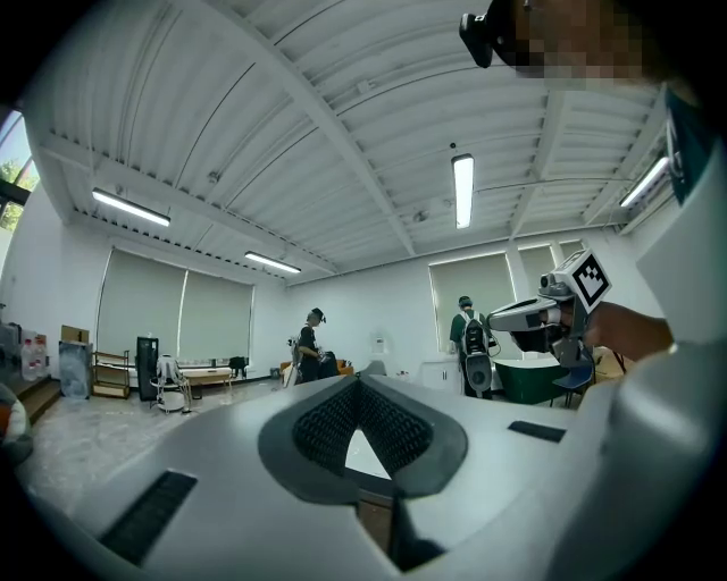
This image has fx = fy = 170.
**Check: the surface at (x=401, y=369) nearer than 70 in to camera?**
no

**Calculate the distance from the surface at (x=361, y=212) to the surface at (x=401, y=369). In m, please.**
It comes to 3.183 m.

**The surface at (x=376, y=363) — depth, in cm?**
305.0 cm or so.

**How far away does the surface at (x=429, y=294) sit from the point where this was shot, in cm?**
Looks like 361.7 cm.

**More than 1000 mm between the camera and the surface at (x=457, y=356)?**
yes

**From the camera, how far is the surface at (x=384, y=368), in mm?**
Maybe 2911 mm.

